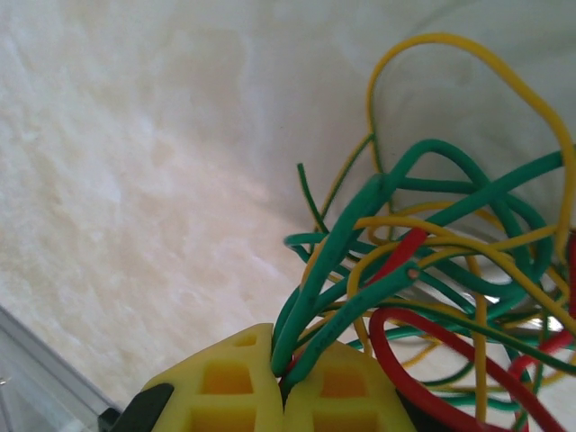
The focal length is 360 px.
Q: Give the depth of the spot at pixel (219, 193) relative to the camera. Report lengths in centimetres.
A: 13.5 centimetres
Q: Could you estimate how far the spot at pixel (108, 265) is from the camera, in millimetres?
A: 194 millimetres
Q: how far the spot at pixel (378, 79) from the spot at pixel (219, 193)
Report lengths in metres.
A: 0.070 metres
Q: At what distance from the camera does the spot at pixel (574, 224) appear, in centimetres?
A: 8.2 centimetres
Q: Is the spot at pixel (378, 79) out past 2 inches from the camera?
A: yes
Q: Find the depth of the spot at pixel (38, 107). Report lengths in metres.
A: 0.178 metres
